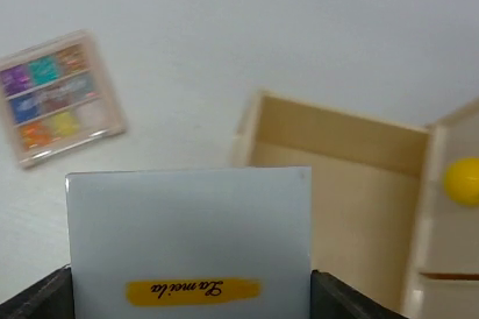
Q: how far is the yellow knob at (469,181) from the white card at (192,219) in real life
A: 127 millimeters
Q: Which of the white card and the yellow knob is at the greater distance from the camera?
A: the yellow knob
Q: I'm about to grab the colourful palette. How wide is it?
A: 72 millimeters
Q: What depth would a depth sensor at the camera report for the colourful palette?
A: 294 millimeters
